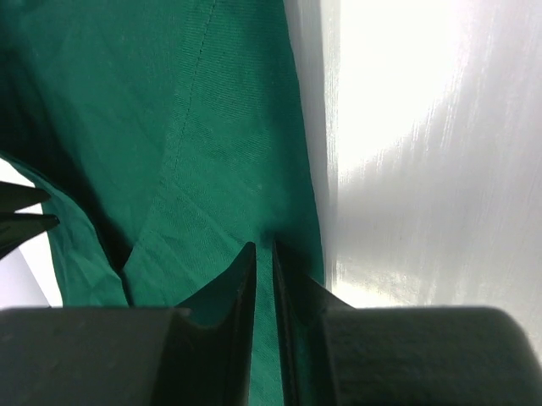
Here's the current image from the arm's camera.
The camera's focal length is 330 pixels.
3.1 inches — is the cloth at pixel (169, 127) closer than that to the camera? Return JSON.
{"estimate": false}
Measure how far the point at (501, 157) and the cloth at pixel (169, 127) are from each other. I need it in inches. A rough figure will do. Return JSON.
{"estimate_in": 5}
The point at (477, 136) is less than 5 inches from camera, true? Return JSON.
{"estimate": true}
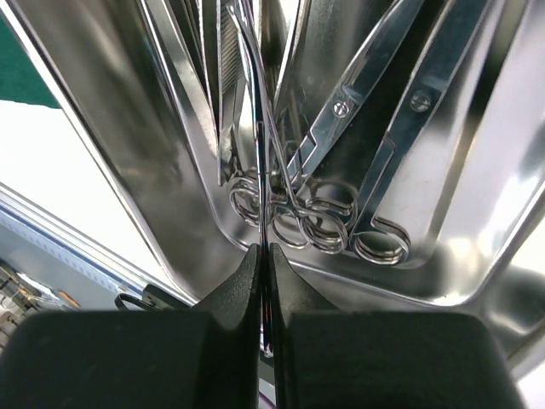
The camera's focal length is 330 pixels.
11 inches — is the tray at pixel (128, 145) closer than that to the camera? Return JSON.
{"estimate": true}
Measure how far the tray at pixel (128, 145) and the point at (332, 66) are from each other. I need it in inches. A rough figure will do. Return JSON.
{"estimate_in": 3}
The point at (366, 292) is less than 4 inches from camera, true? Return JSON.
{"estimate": false}
